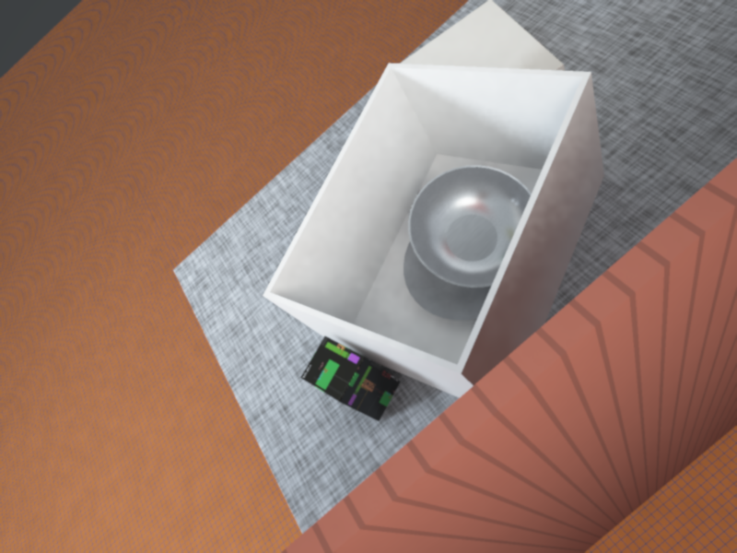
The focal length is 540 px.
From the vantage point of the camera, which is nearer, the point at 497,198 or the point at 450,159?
the point at 497,198

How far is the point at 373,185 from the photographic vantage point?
85.5cm

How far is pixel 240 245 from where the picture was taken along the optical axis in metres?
1.113

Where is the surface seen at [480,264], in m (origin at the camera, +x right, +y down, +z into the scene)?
(0.173, -0.019, 0.837)

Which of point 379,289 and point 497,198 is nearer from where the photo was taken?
point 497,198

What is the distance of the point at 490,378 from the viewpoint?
312mm

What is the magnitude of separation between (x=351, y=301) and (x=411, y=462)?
1.910ft

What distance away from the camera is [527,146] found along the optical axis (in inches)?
33.02

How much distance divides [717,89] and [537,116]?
0.294 m

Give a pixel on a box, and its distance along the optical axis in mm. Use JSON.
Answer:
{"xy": [350, 379], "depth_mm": 722}

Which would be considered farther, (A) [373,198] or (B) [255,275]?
(B) [255,275]

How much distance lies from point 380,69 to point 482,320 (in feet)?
6.881

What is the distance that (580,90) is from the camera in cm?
64.9

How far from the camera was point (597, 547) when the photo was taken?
1.331 metres

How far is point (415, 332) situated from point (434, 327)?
0.106 ft

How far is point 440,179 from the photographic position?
0.837 m

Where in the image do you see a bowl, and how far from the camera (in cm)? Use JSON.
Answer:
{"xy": [466, 223], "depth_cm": 86.1}

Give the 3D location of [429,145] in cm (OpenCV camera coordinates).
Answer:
(10.9, -23.3, 96.0)

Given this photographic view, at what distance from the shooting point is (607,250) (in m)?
0.779
